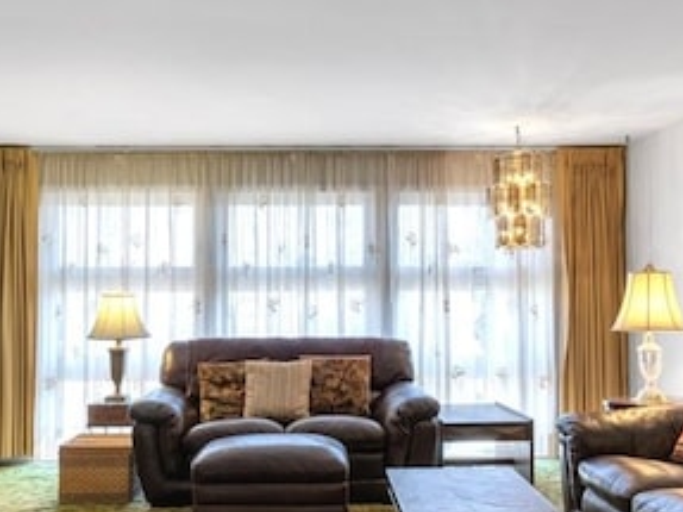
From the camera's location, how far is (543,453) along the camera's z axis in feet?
18.1

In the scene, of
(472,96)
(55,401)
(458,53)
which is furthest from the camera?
(55,401)

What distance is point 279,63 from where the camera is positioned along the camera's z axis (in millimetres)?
3649

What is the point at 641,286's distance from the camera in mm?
4301

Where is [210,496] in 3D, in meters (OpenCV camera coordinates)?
(-0.64, 1.17, 3.58)

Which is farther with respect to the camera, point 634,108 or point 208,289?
point 208,289

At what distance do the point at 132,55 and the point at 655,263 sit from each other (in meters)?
3.68

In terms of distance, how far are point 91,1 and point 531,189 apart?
2.53 meters

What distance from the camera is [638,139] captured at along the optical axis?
549 cm

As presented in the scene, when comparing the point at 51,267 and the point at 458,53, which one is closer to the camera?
the point at 458,53

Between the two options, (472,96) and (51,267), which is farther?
(51,267)

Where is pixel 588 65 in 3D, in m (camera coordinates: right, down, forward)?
(1.21, -0.92, 3.77)

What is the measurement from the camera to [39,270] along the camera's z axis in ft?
17.8

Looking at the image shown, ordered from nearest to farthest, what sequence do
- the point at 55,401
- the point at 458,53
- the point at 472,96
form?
the point at 458,53
the point at 472,96
the point at 55,401

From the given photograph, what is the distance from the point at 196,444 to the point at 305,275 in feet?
5.56

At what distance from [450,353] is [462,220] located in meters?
0.99

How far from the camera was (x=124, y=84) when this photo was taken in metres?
3.95

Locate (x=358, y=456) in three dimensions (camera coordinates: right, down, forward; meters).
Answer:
(0.09, 1.16, 4.29)

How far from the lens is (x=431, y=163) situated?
5.61m

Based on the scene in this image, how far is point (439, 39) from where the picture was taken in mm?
3351

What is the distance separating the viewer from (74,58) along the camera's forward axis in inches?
139

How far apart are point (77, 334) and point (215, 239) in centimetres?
122

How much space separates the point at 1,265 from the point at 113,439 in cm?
169
